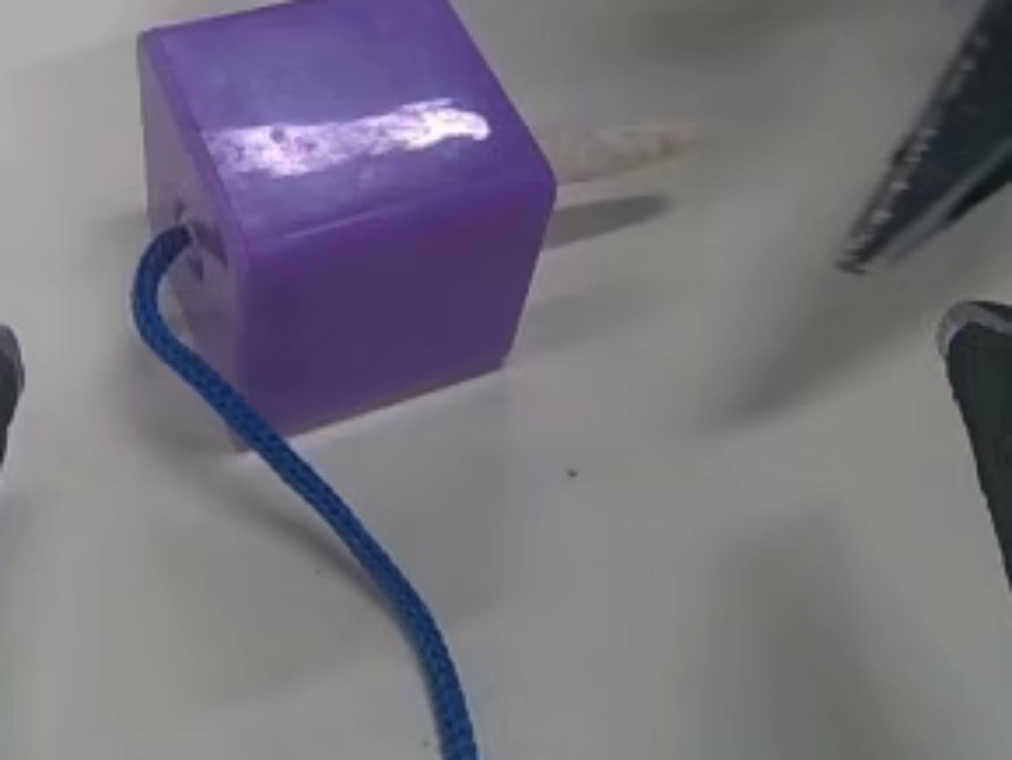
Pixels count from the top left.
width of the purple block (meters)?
Edge to edge, the purple block spans 0.030 metres.

